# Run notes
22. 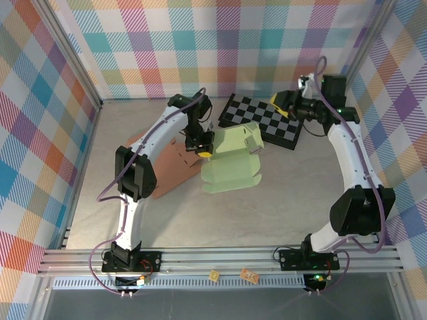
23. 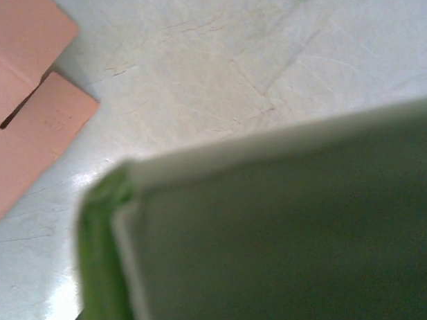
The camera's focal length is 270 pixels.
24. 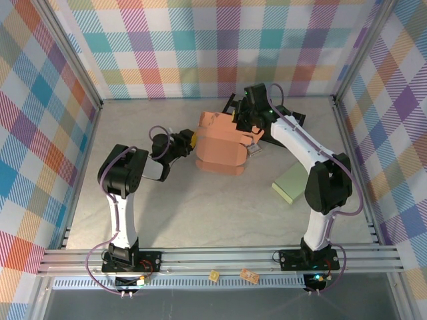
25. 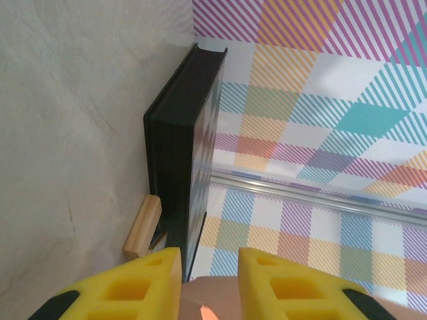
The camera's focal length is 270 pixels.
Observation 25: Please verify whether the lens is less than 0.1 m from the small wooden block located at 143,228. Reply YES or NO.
NO.
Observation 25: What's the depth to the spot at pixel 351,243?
0.791 m.
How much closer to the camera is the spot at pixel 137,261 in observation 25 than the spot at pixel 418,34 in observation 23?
0.172 m.
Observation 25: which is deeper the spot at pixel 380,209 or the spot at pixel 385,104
The spot at pixel 380,209.
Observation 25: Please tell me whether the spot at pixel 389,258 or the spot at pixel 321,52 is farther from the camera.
The spot at pixel 389,258.
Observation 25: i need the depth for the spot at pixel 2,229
0.101 m.
